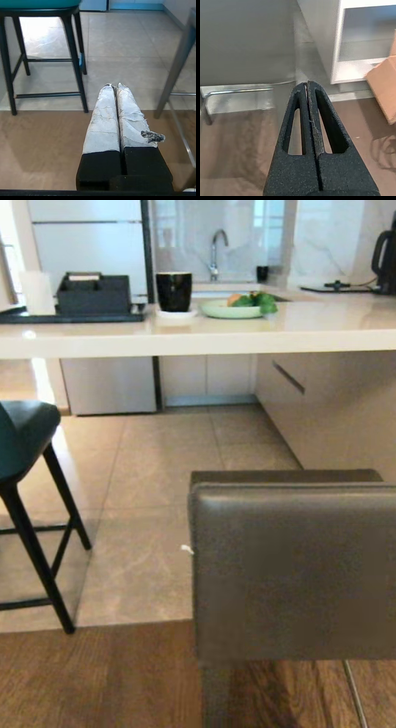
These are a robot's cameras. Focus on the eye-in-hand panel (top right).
Input: Find the depth of the spot at pixel (x=270, y=145). Tell me briefly.
Output: Somewhere near 87.0 centimetres.
Input: The spot at pixel (x=376, y=43) or the spot at pixel (x=376, y=124): which one is nearer the camera? Answer in a sentence.
Output: The spot at pixel (x=376, y=124) is closest.
Input: For the spot at pixel (x=362, y=17) and the spot at pixel (x=249, y=116), which is farther from the camera? Answer in a sentence.
Output: The spot at pixel (x=362, y=17) lies farther out.
Input: distance from the spot at pixel (x=249, y=116) to the spot at pixel (x=362, y=17)? Tell me briefly.
Output: roughly 80.2 centimetres
Input: Is the spot at pixel (x=213, y=108) nearer than 200 centimetres to the camera or not? Write 1 for yes and 0 for no.
Output: 1
Input: Compute the depth of the spot at pixel (x=370, y=76) in camera coordinates. Tell me briefly.
Output: Around 94.5 centimetres.
Input: Now find how far the spot at pixel (x=370, y=76) is from the spot at pixel (x=376, y=124). Tell me briefly.
Output: Around 20.4 centimetres, point to point.
